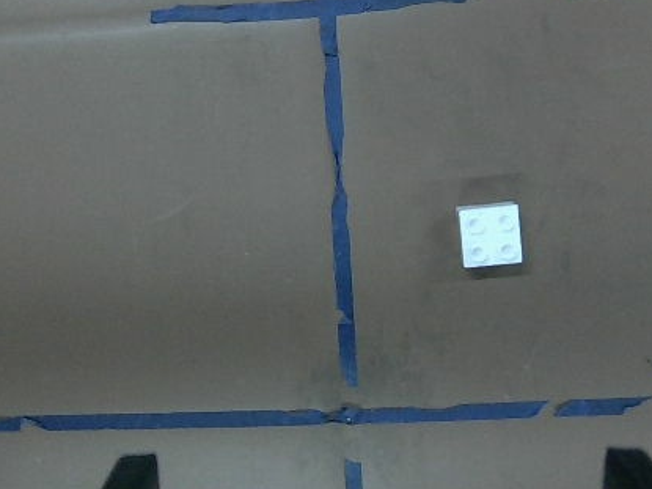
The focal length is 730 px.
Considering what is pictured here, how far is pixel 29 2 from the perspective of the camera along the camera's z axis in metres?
0.42

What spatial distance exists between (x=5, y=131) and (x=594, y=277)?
0.35 m

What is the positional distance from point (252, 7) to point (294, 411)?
237 mm

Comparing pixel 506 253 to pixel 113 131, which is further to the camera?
pixel 113 131

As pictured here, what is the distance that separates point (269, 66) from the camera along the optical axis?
0.41 m

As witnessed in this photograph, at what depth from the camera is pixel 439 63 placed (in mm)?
401

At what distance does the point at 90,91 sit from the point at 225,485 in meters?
0.25

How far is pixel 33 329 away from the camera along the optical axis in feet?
1.46

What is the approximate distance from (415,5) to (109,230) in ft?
0.72

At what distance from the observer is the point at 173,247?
0.43 meters

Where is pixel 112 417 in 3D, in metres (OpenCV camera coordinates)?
(-0.130, 0.105, 0.449)

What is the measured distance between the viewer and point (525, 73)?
39.8 centimetres

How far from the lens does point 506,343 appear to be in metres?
0.42

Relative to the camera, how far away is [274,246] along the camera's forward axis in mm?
425

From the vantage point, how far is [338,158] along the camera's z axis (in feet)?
1.36

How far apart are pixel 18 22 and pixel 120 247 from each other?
5.68 inches

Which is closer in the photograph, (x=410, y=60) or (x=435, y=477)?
(x=410, y=60)

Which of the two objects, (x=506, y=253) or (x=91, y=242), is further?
(x=91, y=242)

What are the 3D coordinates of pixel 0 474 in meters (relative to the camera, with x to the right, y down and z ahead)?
(-0.202, 0.142, 0.461)

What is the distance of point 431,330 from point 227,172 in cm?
15.0

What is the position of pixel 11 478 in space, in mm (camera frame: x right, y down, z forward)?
(-195, 145, 461)
